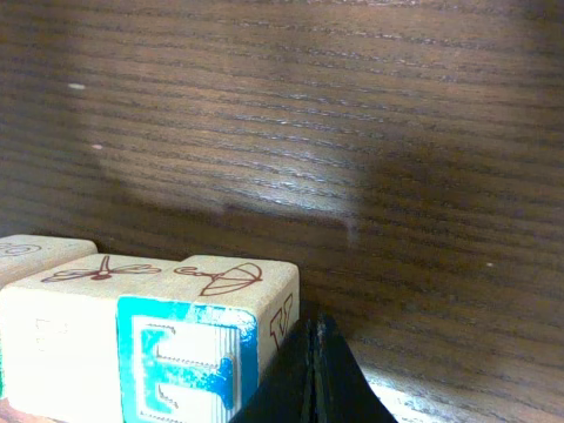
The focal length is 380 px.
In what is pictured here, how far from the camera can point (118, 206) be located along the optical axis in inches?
4.37

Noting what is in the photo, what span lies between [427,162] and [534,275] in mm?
34

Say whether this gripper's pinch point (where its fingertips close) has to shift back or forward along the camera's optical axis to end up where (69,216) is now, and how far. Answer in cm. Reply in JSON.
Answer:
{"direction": "forward", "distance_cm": 2.2}

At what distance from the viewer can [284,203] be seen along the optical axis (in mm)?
96

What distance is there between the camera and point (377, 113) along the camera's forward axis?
0.282 ft

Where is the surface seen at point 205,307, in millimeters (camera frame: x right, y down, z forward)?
(-14, 18, 72)

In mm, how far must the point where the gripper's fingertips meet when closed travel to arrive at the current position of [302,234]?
29

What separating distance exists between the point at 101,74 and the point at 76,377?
0.253 feet

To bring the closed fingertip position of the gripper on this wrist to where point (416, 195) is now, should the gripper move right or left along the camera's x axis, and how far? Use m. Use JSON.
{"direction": "right", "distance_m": 0.025}

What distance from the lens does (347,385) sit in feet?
0.201

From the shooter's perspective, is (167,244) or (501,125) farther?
(167,244)

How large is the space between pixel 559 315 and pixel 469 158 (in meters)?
0.040

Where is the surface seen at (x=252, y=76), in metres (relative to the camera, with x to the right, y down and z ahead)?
(-0.007, -0.033, 0.094)

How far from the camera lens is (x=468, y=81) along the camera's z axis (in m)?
0.079

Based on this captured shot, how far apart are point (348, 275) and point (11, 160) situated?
0.353ft

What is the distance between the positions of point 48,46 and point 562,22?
5.07 inches

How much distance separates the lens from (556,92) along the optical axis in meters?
0.075

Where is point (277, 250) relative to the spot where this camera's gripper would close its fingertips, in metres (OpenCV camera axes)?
(-0.006, -0.024, 0.003)

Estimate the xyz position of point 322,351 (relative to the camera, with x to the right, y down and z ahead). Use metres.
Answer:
(0.008, 0.027, 0.073)

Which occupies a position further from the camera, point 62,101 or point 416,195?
point 62,101

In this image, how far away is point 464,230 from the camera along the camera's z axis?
0.274 ft

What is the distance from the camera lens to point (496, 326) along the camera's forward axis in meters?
0.084

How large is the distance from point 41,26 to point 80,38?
14 mm

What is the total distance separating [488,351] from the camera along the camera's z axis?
0.279 ft
